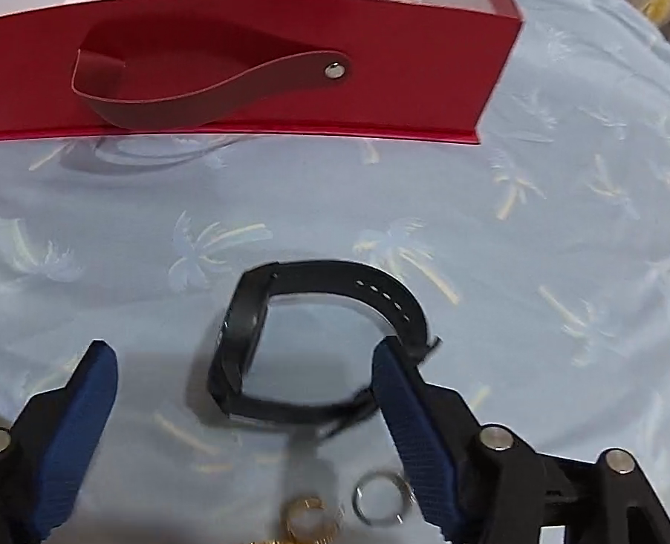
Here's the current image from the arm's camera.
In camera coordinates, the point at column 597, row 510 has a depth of 6.7cm.
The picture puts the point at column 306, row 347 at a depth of 18.0cm.
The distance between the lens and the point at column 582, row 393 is 18.1cm.
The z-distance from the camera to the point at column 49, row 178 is 21.5cm.
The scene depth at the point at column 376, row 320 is 19.2cm.
